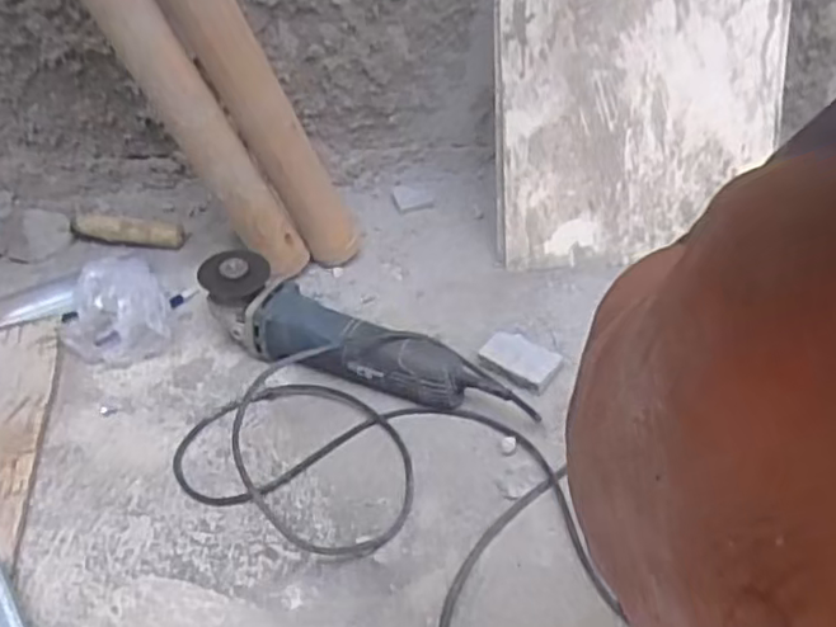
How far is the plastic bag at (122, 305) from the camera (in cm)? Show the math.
Endpoints: (58, 330), (171, 330)
Real size ~ 11.8 cm
Apparent size = 171 - 58 = 113 px
Focal length ~ 810 px
Depth = focal length * real size / apparent size = 810 * 11.8 / 113 = 84.6 cm
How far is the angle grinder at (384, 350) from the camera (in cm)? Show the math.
Endpoints: (205, 260), (541, 421)
Real size ~ 35.8 cm
Apparent size = sqrt((541 - 205)**2 + (421 - 260)**2) = 373 px
Depth = focal length * real size / apparent size = 810 * 35.8 / 373 = 77.7 cm
